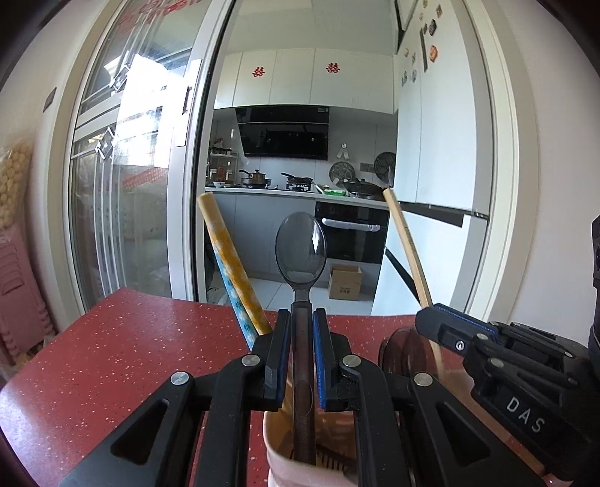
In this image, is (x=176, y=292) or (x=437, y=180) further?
(x=437, y=180)

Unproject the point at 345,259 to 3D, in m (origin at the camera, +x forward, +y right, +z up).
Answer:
(1.851, 0.346, -0.031)

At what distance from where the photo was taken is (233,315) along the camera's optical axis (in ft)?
1.411

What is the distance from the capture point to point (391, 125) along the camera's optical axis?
1.869 metres

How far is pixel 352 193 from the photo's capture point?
1805 mm

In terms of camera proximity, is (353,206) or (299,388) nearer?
(299,388)

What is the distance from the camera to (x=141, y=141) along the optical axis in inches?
16.28

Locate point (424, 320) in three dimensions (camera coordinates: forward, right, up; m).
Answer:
(0.124, 0.075, -0.040)

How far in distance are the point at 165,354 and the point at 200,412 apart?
0.964 ft

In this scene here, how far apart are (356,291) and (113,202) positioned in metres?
1.616

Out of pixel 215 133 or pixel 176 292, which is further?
pixel 215 133

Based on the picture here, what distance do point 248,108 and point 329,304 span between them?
1.848m

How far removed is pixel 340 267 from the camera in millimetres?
1775

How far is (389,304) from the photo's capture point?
1.046 m

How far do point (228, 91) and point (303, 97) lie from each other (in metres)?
0.727

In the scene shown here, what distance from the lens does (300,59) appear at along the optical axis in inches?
60.36

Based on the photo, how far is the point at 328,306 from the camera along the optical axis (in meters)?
1.633

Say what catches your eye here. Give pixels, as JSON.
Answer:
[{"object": "pink holder", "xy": [285, 450]}, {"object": "speckled red tabletop", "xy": [113, 360]}]
